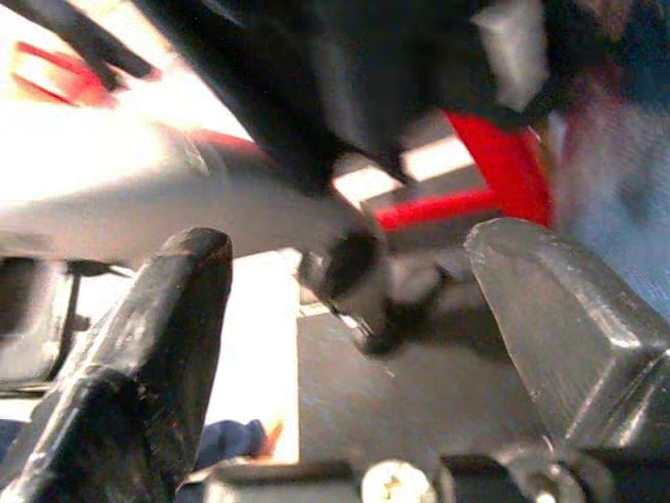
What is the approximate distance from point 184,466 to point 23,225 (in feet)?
0.66

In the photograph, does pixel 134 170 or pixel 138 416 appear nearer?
pixel 138 416

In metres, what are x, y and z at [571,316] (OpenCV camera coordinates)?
(0.038, 0.011, 0.067)

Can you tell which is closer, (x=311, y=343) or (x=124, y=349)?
(x=124, y=349)

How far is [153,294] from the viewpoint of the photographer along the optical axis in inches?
2.58

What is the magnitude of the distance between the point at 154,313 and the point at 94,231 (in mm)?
197

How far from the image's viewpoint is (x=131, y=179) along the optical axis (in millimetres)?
221

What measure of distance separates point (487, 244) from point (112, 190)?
19.8 centimetres

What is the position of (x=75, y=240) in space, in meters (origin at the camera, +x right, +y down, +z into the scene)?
(-0.140, -0.004, 0.229)

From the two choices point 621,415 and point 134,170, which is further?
point 134,170

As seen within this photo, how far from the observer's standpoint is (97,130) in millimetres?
217

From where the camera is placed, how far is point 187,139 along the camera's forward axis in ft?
0.75

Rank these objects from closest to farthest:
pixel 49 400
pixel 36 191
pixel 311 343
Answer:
pixel 49 400, pixel 36 191, pixel 311 343

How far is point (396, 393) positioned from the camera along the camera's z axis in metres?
0.77

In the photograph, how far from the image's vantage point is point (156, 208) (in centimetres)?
23.3

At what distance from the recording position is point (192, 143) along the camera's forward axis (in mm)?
230

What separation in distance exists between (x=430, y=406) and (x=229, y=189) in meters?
0.62

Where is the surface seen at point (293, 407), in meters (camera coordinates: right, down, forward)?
(-0.076, 0.308, 0.820)

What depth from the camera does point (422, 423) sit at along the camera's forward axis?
734 millimetres

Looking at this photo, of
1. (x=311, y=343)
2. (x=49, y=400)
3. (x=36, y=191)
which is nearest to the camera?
(x=49, y=400)

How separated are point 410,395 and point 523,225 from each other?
73.2cm

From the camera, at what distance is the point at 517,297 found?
81mm
